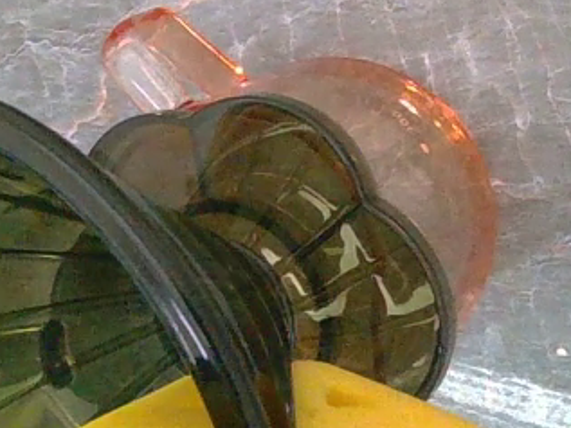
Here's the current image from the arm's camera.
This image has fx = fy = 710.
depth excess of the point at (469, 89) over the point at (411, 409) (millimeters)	144
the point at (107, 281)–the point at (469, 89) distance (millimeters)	133
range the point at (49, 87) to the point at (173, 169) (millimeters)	166
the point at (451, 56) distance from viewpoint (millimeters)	223
